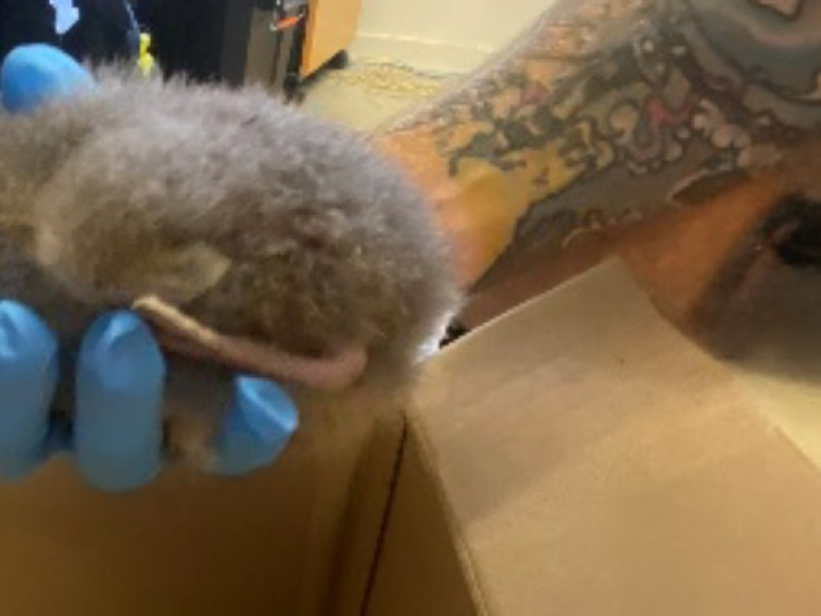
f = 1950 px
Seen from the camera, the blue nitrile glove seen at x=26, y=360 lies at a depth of 0.490 m.
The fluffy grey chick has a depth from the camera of 0.485 m.
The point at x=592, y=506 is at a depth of 0.540 m.
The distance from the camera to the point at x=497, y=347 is 0.617 m.
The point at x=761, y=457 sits 0.526 m from the camera.
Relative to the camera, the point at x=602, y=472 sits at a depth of 0.549 m.
